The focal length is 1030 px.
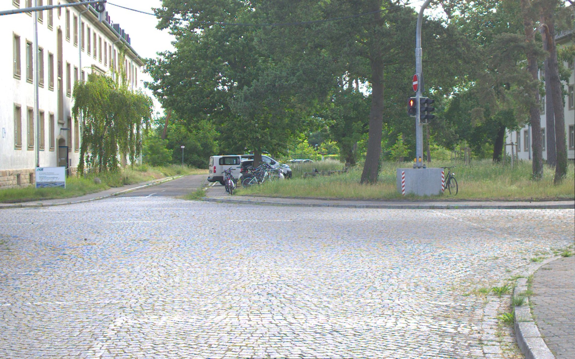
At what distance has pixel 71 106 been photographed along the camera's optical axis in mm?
63067

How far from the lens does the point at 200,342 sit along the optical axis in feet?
27.5

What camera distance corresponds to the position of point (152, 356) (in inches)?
310

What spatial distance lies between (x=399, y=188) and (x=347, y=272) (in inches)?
925

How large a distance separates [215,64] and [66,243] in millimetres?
33995

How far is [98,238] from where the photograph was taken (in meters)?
19.5

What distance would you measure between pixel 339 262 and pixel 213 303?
444 centimetres

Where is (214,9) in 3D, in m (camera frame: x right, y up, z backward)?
(-3.93, 9.18, -57.00)

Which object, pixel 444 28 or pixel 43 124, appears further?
pixel 43 124

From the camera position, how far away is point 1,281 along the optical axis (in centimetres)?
1303

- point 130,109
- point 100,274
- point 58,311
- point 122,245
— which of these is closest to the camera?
point 58,311

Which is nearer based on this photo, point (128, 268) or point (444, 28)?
point (128, 268)

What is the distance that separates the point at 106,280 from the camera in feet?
41.9

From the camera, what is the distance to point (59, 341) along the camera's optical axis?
28.0ft

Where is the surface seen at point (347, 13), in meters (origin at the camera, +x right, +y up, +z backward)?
(2.52, 6.58, -41.78)

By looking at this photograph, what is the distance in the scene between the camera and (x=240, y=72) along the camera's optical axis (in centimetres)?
5127

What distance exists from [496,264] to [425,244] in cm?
318

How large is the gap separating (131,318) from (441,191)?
83.7 ft

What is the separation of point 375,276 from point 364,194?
74.5ft

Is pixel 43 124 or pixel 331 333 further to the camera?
pixel 43 124

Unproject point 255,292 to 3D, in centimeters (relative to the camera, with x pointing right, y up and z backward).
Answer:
(-33, -129, -1141)

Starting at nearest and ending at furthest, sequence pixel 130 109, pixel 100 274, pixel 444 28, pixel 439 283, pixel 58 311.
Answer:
pixel 58 311 → pixel 439 283 → pixel 100 274 → pixel 444 28 → pixel 130 109

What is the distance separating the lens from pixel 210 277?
13.0 meters
